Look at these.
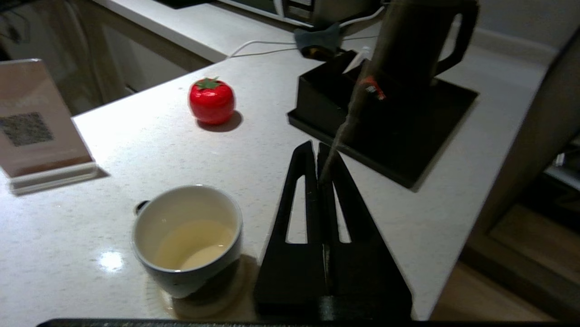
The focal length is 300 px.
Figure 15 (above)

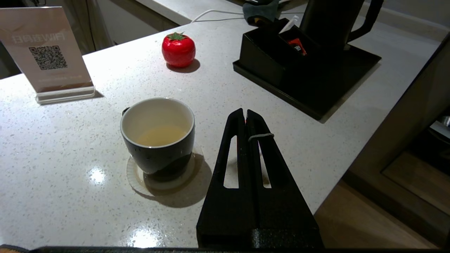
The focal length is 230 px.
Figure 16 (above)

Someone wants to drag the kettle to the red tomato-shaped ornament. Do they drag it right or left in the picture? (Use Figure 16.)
Left.
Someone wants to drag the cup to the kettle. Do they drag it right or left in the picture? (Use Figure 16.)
Right.
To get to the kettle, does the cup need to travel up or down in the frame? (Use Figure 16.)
Up.
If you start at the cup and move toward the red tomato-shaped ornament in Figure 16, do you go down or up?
Up.
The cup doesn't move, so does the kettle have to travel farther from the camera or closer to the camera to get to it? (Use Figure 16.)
Closer.
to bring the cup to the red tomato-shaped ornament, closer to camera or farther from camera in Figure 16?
Farther.
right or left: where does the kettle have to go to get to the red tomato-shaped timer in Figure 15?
Left.
